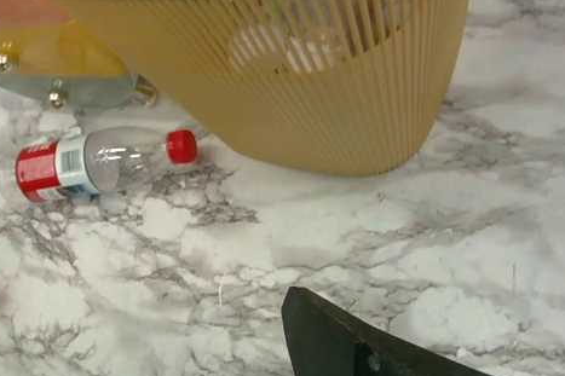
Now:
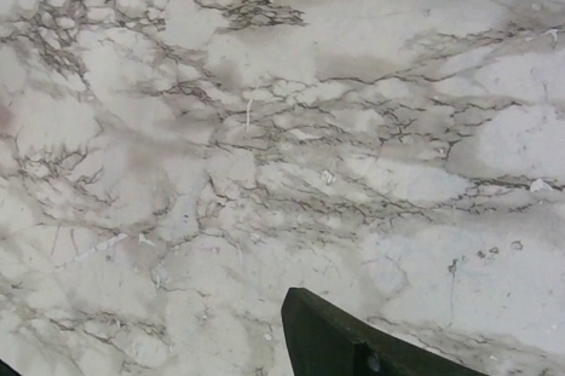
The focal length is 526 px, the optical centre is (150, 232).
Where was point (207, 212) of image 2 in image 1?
out of view
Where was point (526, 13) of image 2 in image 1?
[427, 216]
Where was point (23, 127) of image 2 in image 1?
[18, 308]
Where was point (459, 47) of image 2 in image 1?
[382, 241]
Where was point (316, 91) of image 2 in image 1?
[275, 276]
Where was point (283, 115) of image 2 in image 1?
[250, 296]
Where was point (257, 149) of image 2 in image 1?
[230, 326]
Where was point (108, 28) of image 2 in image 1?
[93, 222]
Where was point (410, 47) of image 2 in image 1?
[345, 241]
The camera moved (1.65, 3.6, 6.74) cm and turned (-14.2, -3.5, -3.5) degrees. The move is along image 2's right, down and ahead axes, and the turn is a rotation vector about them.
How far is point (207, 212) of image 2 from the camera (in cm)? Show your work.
Same point in image 1: out of view, so can't triangulate
Depth by eye ≈ 42.0 cm
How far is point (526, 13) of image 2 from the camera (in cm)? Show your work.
Same point in image 1: (427, 216)
Lens distortion: too large to triangulate
Depth by eye ≈ 31.6 cm
